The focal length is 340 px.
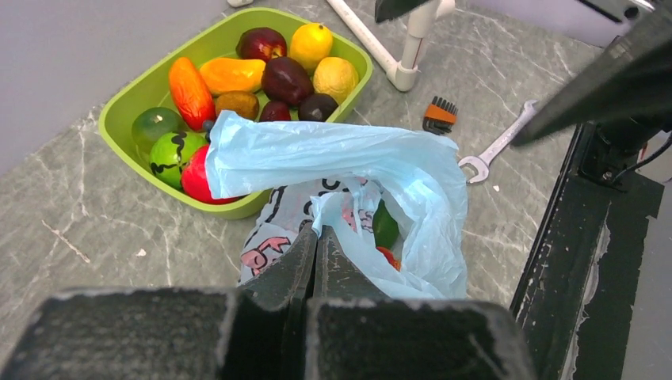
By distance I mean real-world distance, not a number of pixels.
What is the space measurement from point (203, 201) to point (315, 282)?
13.68 inches

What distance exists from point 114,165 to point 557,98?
575 millimetres

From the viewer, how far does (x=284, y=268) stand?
0.09 m

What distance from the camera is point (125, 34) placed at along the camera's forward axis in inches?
22.31

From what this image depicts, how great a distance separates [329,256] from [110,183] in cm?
51.8

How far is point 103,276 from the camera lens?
432 mm

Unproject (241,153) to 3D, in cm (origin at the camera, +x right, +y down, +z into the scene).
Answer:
(-6.3, -2.6, 22.9)

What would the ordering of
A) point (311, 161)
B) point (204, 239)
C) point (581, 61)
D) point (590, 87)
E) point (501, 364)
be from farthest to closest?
point (581, 61), point (204, 239), point (311, 161), point (590, 87), point (501, 364)

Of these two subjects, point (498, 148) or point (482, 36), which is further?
point (482, 36)

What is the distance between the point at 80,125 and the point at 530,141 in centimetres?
65.9

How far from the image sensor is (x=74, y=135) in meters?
0.55

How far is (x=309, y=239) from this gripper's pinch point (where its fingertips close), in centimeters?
2.8

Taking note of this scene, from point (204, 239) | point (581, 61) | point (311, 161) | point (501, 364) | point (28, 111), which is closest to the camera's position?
point (501, 364)

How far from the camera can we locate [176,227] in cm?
46.7

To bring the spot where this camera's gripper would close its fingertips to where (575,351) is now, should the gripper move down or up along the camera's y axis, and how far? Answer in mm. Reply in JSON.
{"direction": "down", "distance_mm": 166}

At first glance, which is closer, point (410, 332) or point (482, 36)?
point (410, 332)

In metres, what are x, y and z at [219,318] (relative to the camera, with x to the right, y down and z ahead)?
(-0.011, 0.012, 0.033)

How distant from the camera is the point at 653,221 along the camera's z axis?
1.547ft

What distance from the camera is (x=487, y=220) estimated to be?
0.48m

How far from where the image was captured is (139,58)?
608 mm

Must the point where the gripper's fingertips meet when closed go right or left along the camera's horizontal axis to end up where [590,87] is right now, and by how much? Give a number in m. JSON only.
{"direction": "right", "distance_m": 0.094}

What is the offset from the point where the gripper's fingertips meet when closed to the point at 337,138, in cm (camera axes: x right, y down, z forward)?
(0.8, -5.4, 8.9)

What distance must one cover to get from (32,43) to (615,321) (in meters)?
0.84

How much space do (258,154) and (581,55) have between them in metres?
0.72

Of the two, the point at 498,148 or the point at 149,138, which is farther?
the point at 498,148

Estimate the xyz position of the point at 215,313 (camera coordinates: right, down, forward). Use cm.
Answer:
(-1.1, 1.2, 3.3)

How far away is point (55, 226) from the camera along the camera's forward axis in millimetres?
466
